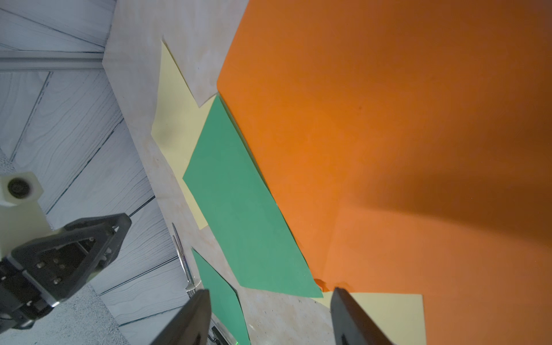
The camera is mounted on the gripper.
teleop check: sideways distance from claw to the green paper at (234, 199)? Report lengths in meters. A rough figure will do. left: 0.05m
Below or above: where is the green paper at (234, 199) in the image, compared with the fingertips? above
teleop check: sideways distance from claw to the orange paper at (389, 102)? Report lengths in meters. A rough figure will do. right: 0.05m
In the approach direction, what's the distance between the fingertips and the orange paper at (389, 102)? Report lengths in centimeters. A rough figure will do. 3cm
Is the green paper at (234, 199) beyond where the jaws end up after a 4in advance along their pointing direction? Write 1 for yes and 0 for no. 1
